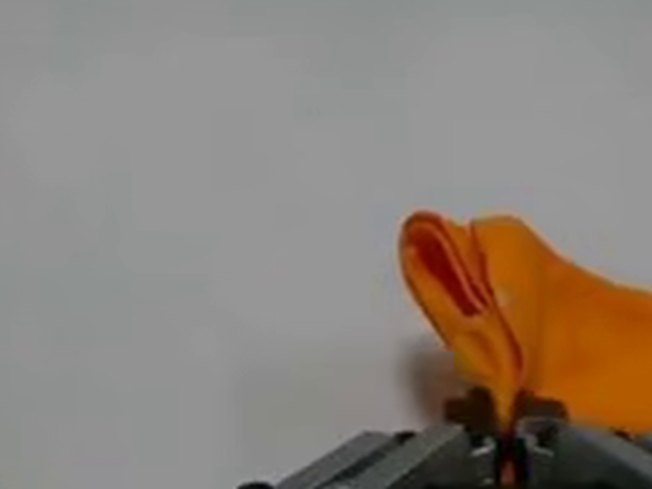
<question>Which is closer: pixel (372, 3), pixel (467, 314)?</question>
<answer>Pixel (467, 314)</answer>
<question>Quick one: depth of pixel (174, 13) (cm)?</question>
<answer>50.2 cm</answer>
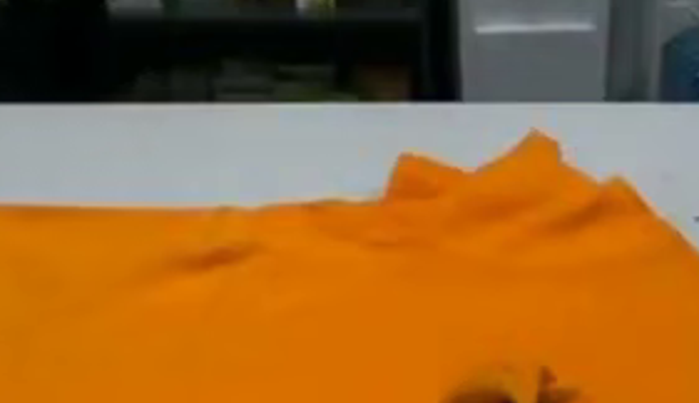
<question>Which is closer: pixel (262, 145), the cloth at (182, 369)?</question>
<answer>The cloth at (182, 369)</answer>
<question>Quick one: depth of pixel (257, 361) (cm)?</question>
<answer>38.7 cm</answer>
